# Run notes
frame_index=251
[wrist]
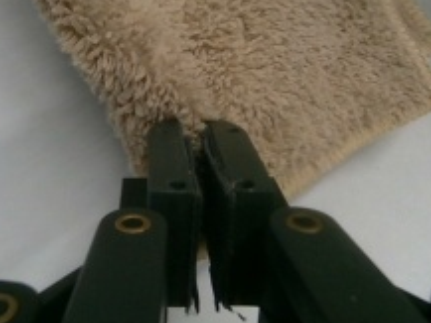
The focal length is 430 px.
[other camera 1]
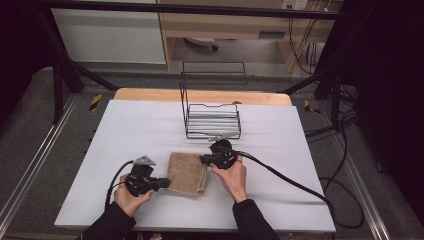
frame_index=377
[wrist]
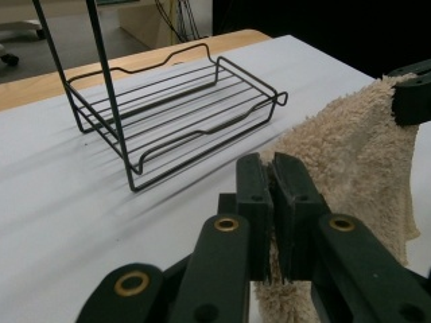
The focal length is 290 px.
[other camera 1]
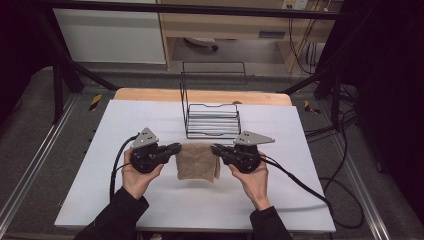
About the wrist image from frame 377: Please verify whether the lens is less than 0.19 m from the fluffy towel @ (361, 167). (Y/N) Y
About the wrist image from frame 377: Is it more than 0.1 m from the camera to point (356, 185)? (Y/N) Y
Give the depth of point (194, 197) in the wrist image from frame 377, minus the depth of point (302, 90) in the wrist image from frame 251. 0.136 m
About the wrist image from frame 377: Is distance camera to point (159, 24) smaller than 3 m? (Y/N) Y
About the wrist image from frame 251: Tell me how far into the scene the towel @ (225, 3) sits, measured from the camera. 0.137 m
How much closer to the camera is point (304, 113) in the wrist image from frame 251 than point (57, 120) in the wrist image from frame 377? 0.201 m
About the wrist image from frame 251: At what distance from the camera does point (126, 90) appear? 0.098 m
